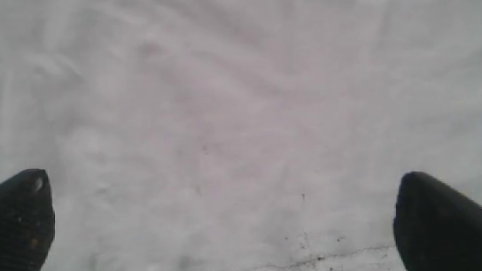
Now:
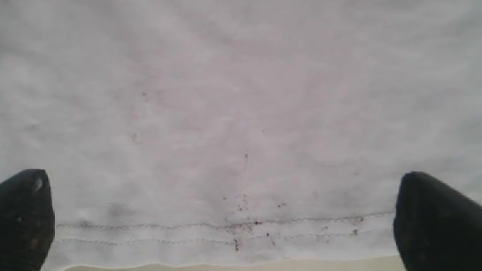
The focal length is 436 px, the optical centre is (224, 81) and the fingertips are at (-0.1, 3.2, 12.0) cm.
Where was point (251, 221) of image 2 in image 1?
[315, 258]
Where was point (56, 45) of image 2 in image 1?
[122, 113]
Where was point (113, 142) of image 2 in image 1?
[178, 196]
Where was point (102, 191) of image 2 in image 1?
[170, 245]
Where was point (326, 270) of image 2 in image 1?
out of view
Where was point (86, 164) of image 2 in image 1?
[154, 221]
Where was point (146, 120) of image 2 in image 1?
[207, 172]
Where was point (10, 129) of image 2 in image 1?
[82, 195]
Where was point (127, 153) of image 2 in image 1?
[192, 206]
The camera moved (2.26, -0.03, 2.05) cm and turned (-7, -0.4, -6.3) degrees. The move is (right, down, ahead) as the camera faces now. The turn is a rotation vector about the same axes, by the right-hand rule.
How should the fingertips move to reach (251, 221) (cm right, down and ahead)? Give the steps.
In image 1: (315, 258)
Lens distortion: small
With the camera's turn undone = (315, 258) rotated by (7, 0.4, 6.3) degrees = (298, 207)
Disparity in x = 298 - 251 = 47 px
Pixels from centre = 298 - 224 = 74 px
Depth = (focal length * move right - pixels from centre * move ahead) / disparity = (436 * 2.26 - 74 * 2.05) / 47 = (985.36 - 151.7) / 47 = 833.66 / 47 = 17.7 cm
Right of the camera = (x - centre x) * depth / focal length = (251 - 224) * 17.7 / 436 = 1.1 cm
Down from the camera = (y - centre y) * depth / focal length = (221 - 81) * 17.7 / 436 = 5.7 cm
Offset = (right, down, depth) - fingertips = (1.1, 5.7, 17.7) - (-0.1, 3.2, 12.0) = (1.2, 2.5, 5.7) cm
Is that point where the fingertips would close? no
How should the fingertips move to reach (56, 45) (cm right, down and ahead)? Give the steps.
In image 1: (122, 113)
Lens distortion: small
With the camera's turn undone = (122, 113) rotated by (7, 0.4, 6.3) degrees = (125, 49)
Disparity in x = 125 - 56 = 69 px
Pixels from centre = 125 - 224 = -99 px
Depth = (focal length * move right - pixels from centre * move ahead) / disparity = (436 * 2.26 - (-99) * 2.05) / 69 = (985.36 - (-202.95)) / 69 = 1188.31 / 69 = 17.2 cm
Right of the camera = (x - centre x) * depth / focal length = (56 - 224) * 17.2 / 436 = -6.6 cm
Down from the camera = (y - centre y) * depth / focal length = (45 - 81) * 17.2 / 436 = -1.4 cm
Offset = (right, down, depth) - fingertips = (-6.6, -1.4, 17.2) - (-0.1, 3.2, 12.0) = (-6.5, -4.6, 5.2) cm
Is that point where the fingertips would close? no
